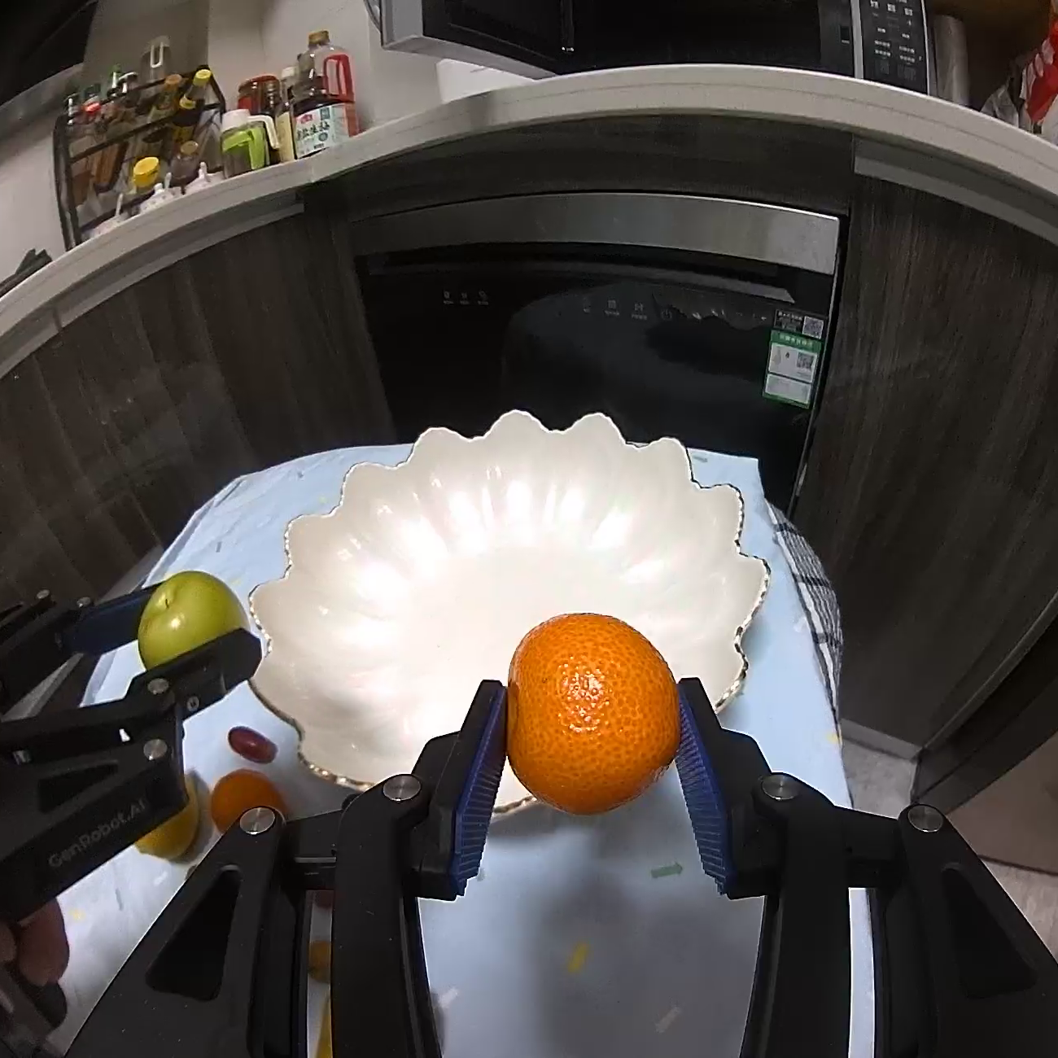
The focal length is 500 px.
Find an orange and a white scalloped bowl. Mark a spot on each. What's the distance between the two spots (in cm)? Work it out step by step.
Orange: pixel (592, 692), depth ≈ 9.6 cm
White scalloped bowl: pixel (407, 596), depth ≈ 32.1 cm
Difference in the image plane ≈ 12.2 cm
Depth difference = 32.1 − 9.6 = 22.5 cm
Total distance = √(difference in the image plane² + depth difference²) = √(12.2² + 22.5²) = 25.6 cm
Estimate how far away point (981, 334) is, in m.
0.271
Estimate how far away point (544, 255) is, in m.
0.428
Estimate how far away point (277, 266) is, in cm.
47.7
